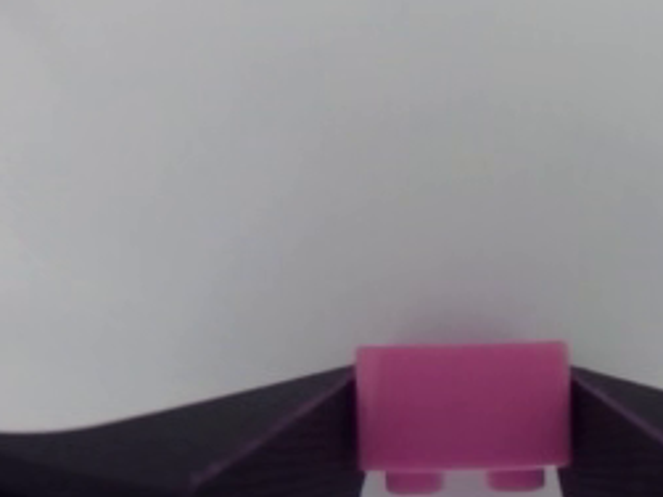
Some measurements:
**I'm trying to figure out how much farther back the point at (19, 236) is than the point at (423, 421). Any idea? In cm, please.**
3.1

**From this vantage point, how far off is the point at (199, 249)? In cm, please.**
13.1

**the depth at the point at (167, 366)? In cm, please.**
12.8

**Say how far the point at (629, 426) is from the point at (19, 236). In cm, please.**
14.3

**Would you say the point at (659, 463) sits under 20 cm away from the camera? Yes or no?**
Yes.

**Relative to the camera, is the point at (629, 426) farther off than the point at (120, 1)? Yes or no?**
No.

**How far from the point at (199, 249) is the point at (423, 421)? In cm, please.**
6.0

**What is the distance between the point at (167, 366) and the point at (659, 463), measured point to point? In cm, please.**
9.9

